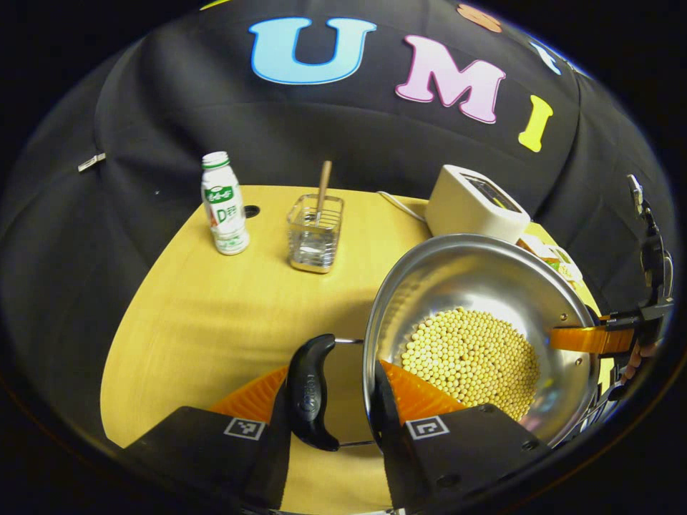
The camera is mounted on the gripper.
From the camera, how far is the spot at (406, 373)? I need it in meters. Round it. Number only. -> 0.12
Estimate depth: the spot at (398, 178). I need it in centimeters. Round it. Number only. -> 68
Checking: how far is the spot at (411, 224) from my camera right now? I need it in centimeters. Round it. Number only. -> 52
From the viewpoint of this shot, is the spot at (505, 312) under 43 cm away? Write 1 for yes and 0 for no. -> 1
